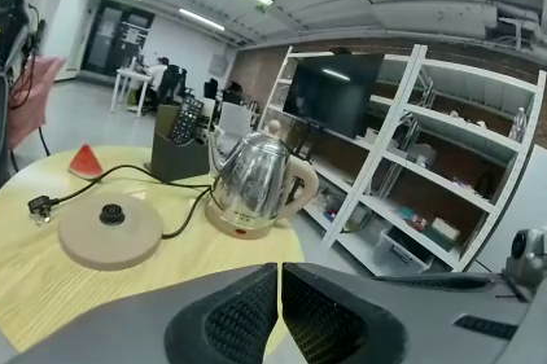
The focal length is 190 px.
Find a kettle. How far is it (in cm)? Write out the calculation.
Pixel: (253, 183)
Opposite edges: (210, 190), (313, 169)
Size in pixels = √((313 - 210)² + (190 - 169)²) = 105 px
True size ≈ 21.0 cm
Depth = focal length · true size / size in pixels = 190 · 21.0 / 105 = 38.0 cm
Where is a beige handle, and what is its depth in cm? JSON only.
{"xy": [298, 169], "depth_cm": 39.4}
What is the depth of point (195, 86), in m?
5.360
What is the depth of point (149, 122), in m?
3.119
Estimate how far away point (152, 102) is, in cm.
354.5
